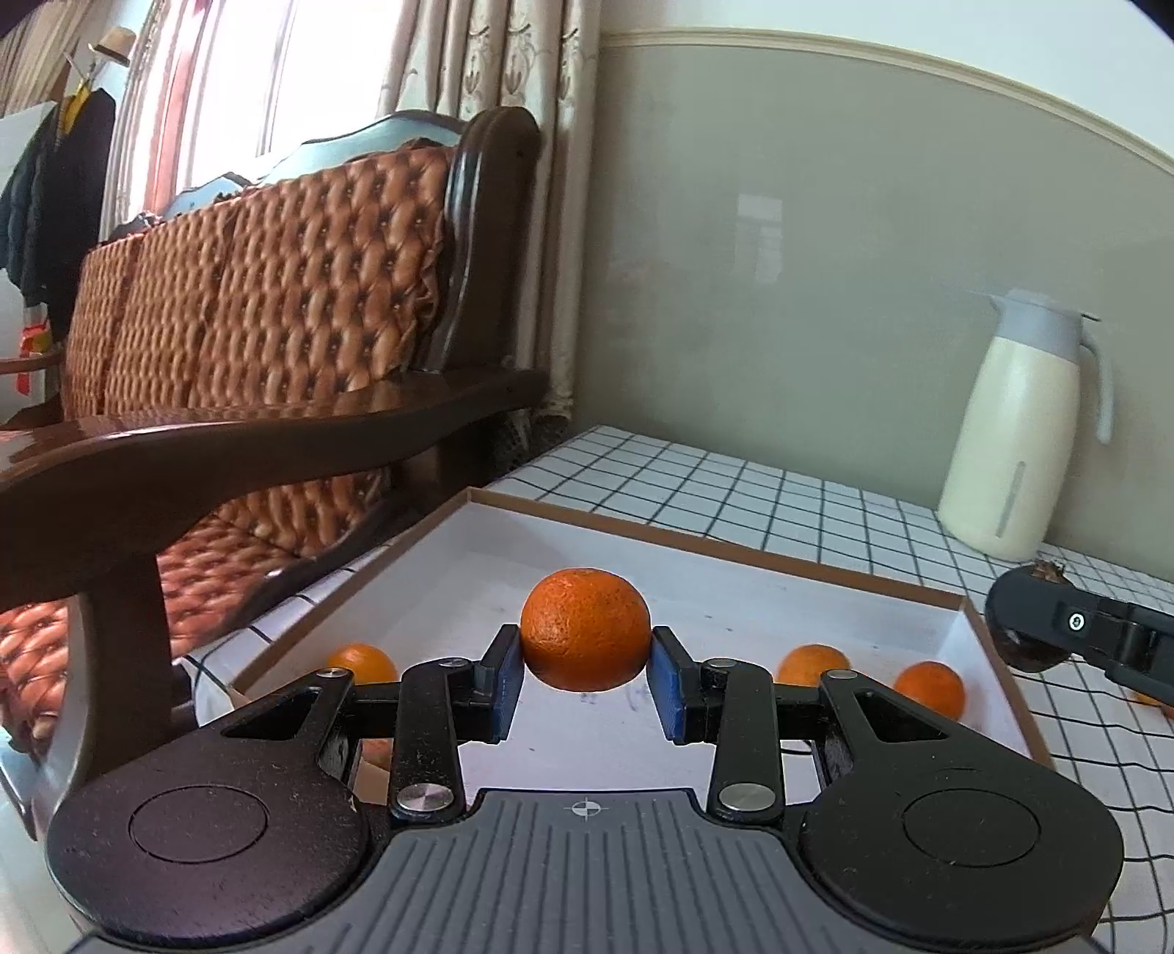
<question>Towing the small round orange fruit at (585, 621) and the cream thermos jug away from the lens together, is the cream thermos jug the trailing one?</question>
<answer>No</answer>
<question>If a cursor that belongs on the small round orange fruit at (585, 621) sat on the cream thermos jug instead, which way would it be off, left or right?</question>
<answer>Right</answer>
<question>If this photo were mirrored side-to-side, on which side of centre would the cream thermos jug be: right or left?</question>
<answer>Left</answer>
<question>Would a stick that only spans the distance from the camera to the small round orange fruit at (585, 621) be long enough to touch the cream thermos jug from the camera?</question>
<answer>No</answer>
